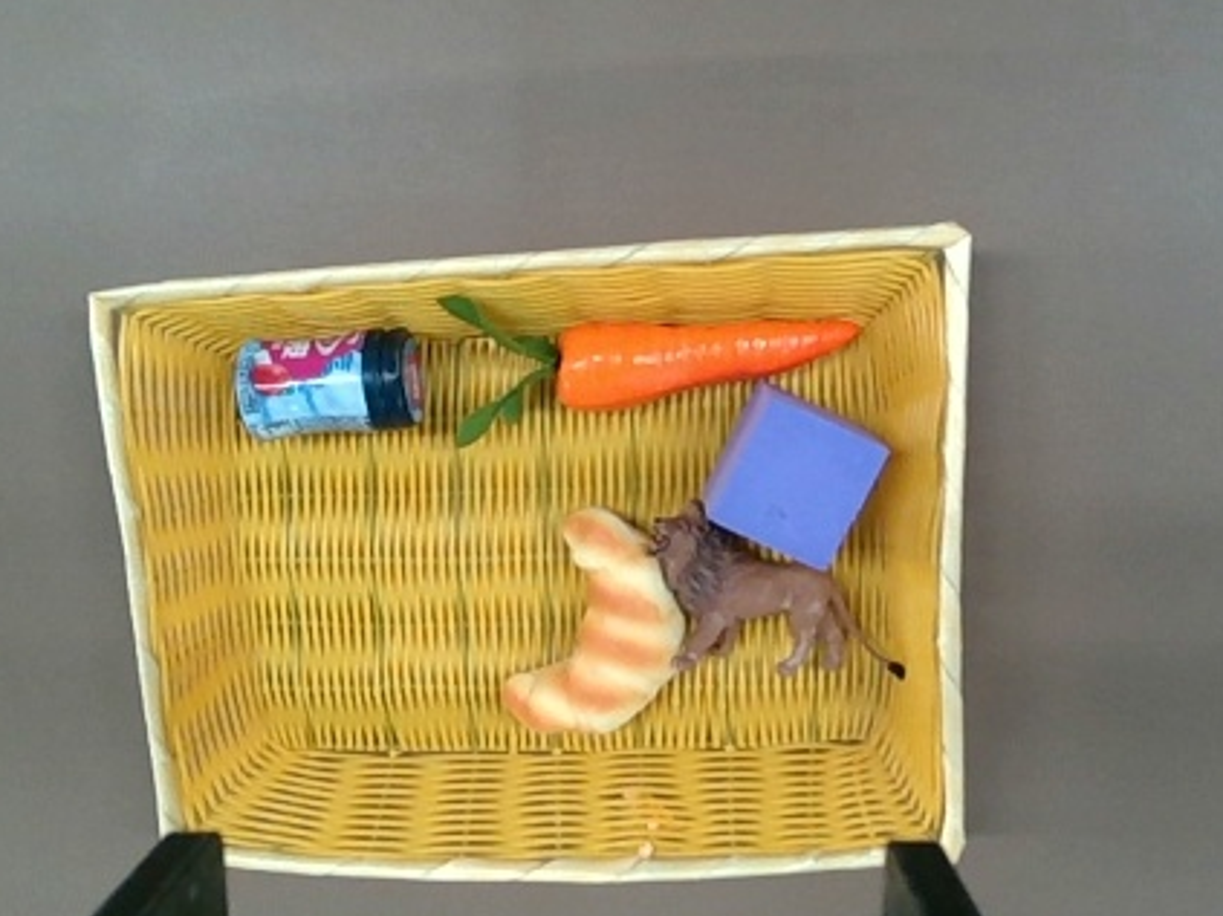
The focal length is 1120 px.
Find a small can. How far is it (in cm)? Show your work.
Position in the image: (339, 382)
Opposite edges: (239, 394), (420, 375)
Size in the image = √((420 - 239)² + (394 - 375)²) = 182 px
Actual size ≈ 8.4 cm
Depth = focal length × actual size / size in the image = 1120 × 8.4 / 182 = 51.7 cm
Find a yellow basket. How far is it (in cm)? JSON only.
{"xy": [339, 590], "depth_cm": 58.1}
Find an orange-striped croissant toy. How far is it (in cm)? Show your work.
Position in the image: (628, 640)
Opposite edges: (571, 729), (642, 536)
Size in the image = √((642 - 571)² + (729 - 536)²) = 206 px
Actual size ≈ 10.2 cm
Depth = focal length × actual size / size in the image = 1120 × 10.2 / 206 = 55.5 cm
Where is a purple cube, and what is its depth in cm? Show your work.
Position in the image: (796, 469)
Opposite edges: (726, 444), (858, 510)
Size in the image = √((858 - 726)² + (510 - 444)²) = 148 px
Actual size ≈ 6.5 cm
Depth = focal length × actual size / size in the image = 1120 × 6.5 / 148 = 49.2 cm
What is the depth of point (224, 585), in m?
0.576
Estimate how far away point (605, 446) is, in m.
0.558
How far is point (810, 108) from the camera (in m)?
0.526
